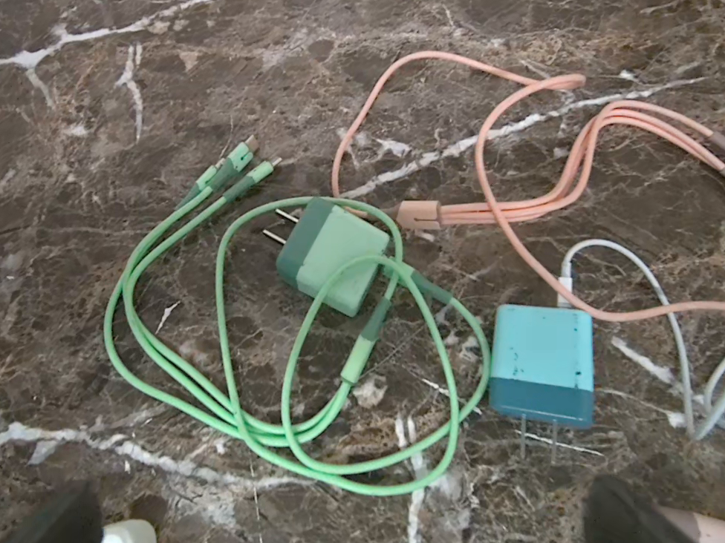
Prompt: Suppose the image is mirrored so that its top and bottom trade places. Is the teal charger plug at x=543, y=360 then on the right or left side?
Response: Right

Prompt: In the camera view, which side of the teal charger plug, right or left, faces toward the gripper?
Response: Left

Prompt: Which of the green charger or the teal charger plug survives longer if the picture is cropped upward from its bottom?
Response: The green charger

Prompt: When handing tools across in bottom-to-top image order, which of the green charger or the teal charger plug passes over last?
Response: The green charger

